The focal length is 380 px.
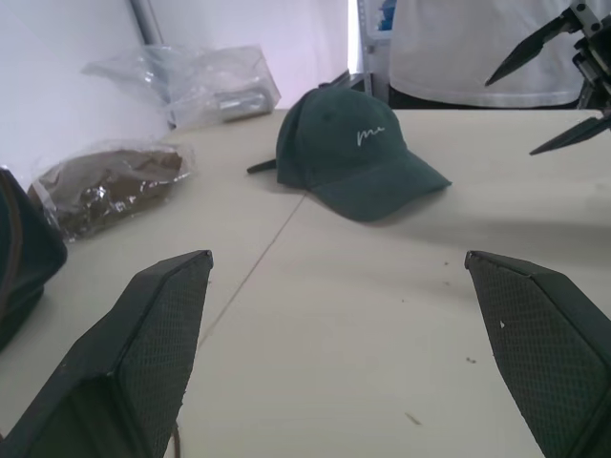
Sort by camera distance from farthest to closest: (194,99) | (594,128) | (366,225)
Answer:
1. (194,99)
2. (366,225)
3. (594,128)

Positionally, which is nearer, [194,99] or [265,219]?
[265,219]

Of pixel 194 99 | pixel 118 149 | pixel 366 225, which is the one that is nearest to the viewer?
pixel 366 225

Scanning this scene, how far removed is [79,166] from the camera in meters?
0.513

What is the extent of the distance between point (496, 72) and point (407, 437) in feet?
1.210

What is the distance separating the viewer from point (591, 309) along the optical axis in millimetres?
67

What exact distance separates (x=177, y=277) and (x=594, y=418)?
0.080 m

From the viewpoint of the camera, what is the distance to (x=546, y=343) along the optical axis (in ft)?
0.229

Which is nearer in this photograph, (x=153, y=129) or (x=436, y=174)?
(x=436, y=174)

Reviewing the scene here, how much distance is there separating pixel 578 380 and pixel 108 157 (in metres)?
0.588

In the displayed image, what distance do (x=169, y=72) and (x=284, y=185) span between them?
0.383 metres

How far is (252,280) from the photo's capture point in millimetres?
385

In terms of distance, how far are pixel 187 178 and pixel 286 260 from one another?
281 millimetres

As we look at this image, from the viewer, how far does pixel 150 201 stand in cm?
52.3

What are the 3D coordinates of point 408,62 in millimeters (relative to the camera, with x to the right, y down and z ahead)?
(215, -352, 786)

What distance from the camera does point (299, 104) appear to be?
51.2cm

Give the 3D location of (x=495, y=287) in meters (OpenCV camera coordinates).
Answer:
(0.045, 0.014, 0.088)

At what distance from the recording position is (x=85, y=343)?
61mm

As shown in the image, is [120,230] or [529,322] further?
[120,230]

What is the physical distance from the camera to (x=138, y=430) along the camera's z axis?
0.062 metres

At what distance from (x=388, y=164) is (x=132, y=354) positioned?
1.460ft

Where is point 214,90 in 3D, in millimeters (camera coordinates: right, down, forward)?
(-185, -285, 764)

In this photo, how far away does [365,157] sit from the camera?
0.475 m
